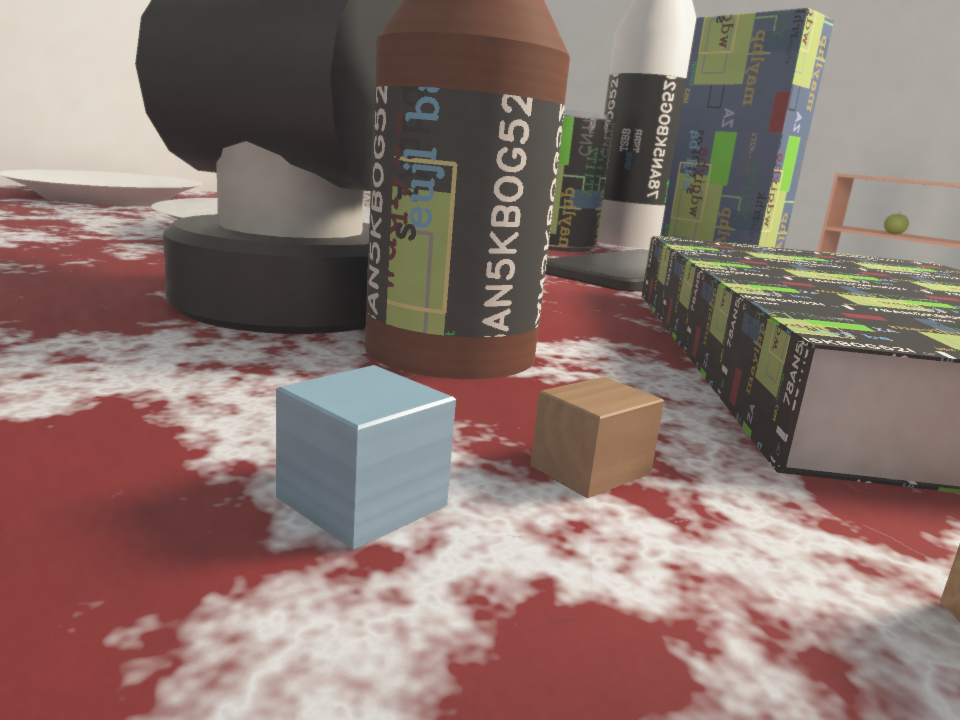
Please give distance of the plate at (x=99, y=192) from the block at (x=595, y=435). Give it in cm.
56.2
Please give distance of the book at (x=822, y=355) from the spot at (x=797, y=588). Give it in cm.
6.7
Please give distance of the spot at (x=346, y=304) from the box at (x=745, y=125). Give it in cm.
37.6
Please give distance of the spot at (x=730, y=409) from the spot at (x=943, y=687). Give it in cm.
12.1
Please give distance of the spot at (x=329, y=118) from the spot at (x=865, y=300). Give it in cm.
20.0
quick check: the spot at (x=797, y=588) or the book at (x=822, y=355) closer to cam?
spot at (x=797, y=588)
From where the camera sits, does the box at (x=745, y=125) lie nearer than the block at (x=595, y=435)? True or false?
False
closest to cam between the spot at (x=943, y=687) and the plate at (x=99, y=192)?
spot at (x=943, y=687)
